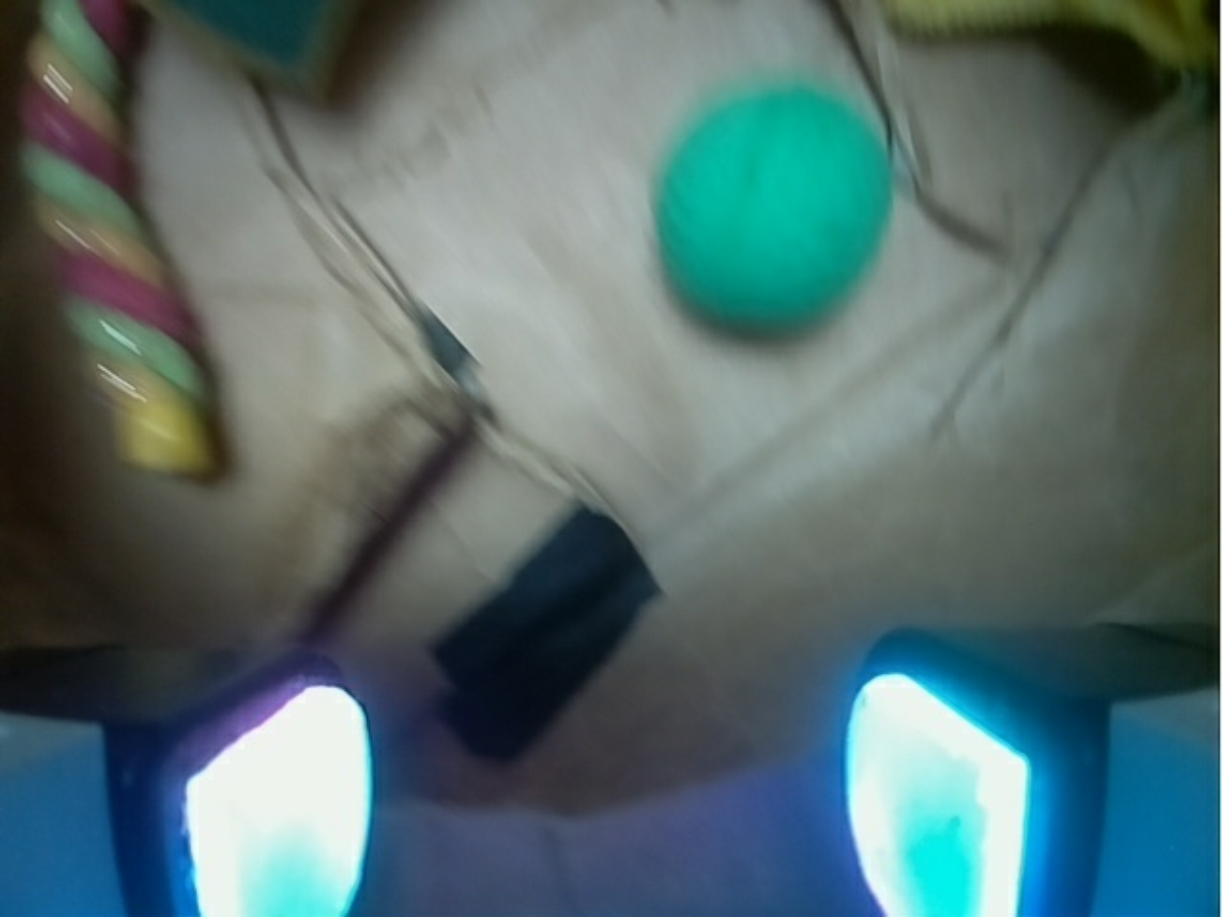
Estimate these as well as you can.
Input: Hey, how wide's the green ball?
[A] 19.3 cm
[B] 3.9 cm
[C] 6.7 cm
[D] 11.3 cm
Output: [B]
Input: What depth would a depth sensor at the camera report for the green ball?
[A] 19.3 cm
[B] 4.6 cm
[C] 9.4 cm
[D] 2.2 cm
Output: [C]
